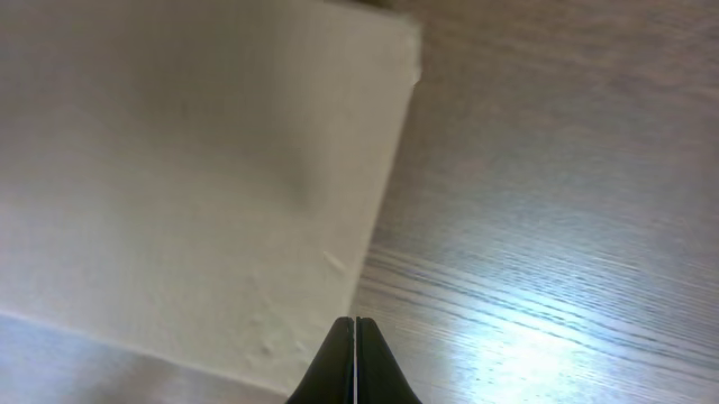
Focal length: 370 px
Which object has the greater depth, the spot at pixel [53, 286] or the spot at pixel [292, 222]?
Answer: Of the spot at pixel [53, 286] and the spot at pixel [292, 222], the one with the larger depth is the spot at pixel [53, 286].
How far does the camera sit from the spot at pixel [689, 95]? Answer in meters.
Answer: The spot at pixel [689, 95] sits 0.202 m from the camera.
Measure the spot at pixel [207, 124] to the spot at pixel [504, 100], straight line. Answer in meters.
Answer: A straight line from the spot at pixel [207, 124] to the spot at pixel [504, 100] would be 0.189 m long.
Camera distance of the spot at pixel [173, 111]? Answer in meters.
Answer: In camera coordinates, the spot at pixel [173, 111] has a depth of 0.242 m.
